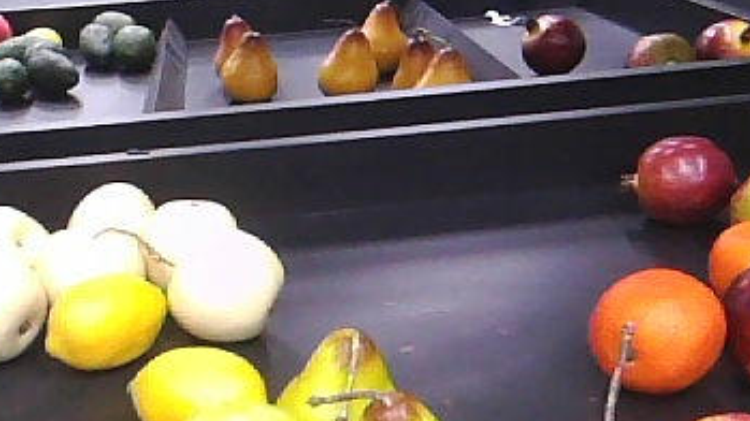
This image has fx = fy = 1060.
In this picture, how far from the camera is the lemon at pixel column 106, row 318? Give it in m. A rough figure will do.
Answer:
0.72 m
how wide is the lemon at pixel column 106, row 318, more than 0.17 m? True or false?
Answer:
false
